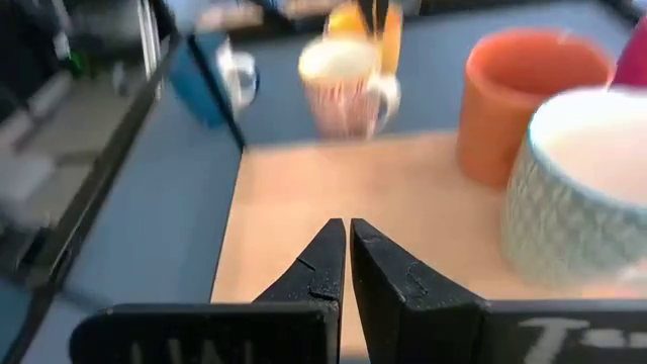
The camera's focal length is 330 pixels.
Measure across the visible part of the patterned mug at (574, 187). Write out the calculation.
Actual size ≈ 11.3 cm
Opposite edges: (574, 90), (574, 287)
Size in the image = 287 - 90 = 197 px
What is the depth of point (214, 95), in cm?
28.8
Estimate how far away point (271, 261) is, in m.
0.26
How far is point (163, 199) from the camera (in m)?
0.38
